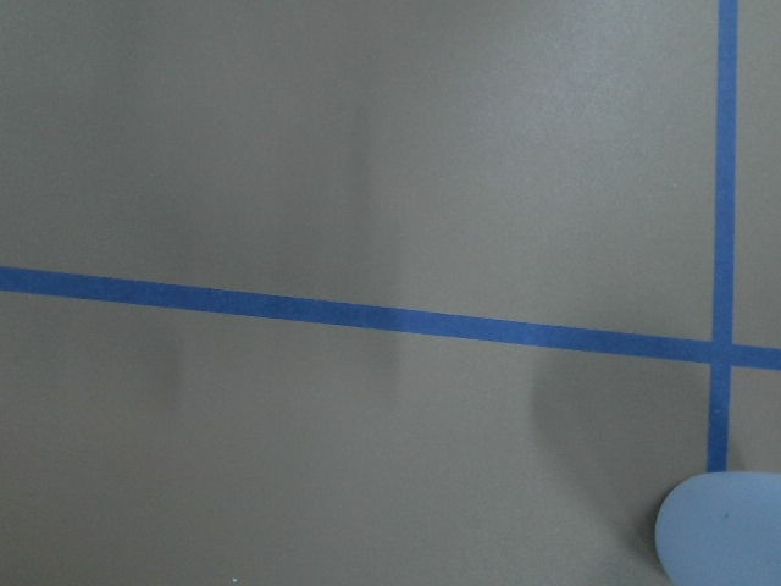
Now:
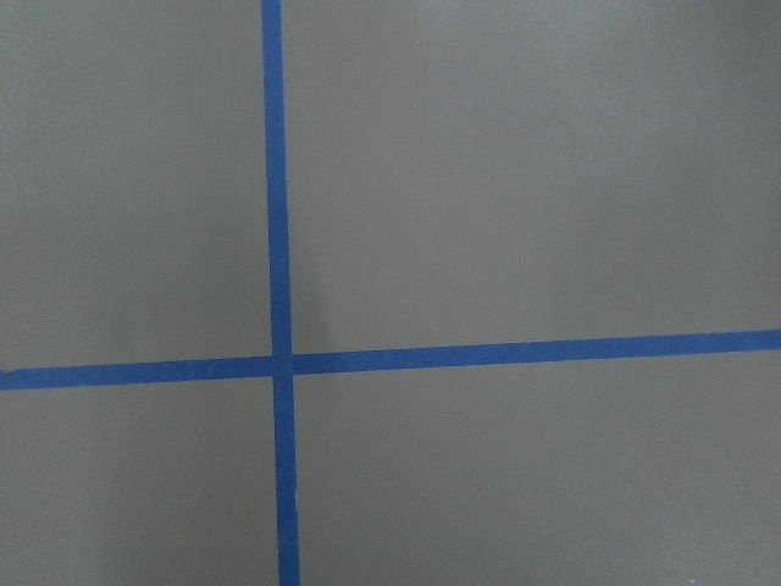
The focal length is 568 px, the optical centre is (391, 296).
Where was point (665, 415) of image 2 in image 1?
[244, 385]
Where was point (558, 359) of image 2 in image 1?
[129, 301]
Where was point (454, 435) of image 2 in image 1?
out of view
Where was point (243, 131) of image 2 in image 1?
out of view
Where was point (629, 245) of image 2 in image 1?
[243, 185]
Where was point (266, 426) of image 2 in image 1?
out of view
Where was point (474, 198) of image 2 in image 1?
[69, 99]
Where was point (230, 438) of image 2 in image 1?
out of view
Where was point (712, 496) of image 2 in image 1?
[279, 486]
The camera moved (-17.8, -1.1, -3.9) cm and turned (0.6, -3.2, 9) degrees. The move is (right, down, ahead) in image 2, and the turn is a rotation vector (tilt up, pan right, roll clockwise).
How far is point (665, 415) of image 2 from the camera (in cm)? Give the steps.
Match in image 1: (244, 385)
Lens distortion: small
With the camera's turn undone = (244, 385) rotated by (-0.6, 3.2, -9) degrees = (293, 409)
Shift in x = 293 - 665 = -372 px
Pixels from centre = 293 - 391 = -98 px
Depth = (focal length * move right - pixels from centre * move ahead) / shift = (568 * (-17.8) - (-98) * (-3.9)) / (-372) = (-10110.4 - 382.2) / (-372) = -10492.6 / (-372) = 28.2 cm
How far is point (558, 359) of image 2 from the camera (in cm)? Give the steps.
Match in image 1: (129, 301)
Lens distortion: small
With the camera's turn undone = (129, 301) rotated by (-0.6, 3.2, -9) degrees = (171, 344)
Shift in x = 171 - 558 = -387 px
Pixels from centre = 171 - 391 = -220 px
Depth = (focal length * move right - pixels from centre * move ahead) / shift = (568 * (-17.8) - (-220) * (-3.9)) / (-387) = (-10110.4 - 858) / (-387) = -10968.4 / (-387) = 28.3 cm
